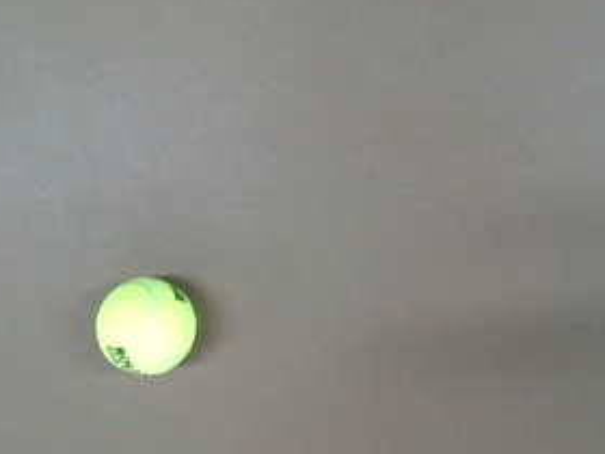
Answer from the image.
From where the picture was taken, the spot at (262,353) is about 62 centimetres away.
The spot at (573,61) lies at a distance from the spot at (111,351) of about 39 centimetres.
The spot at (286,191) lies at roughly 61 centimetres from the camera.
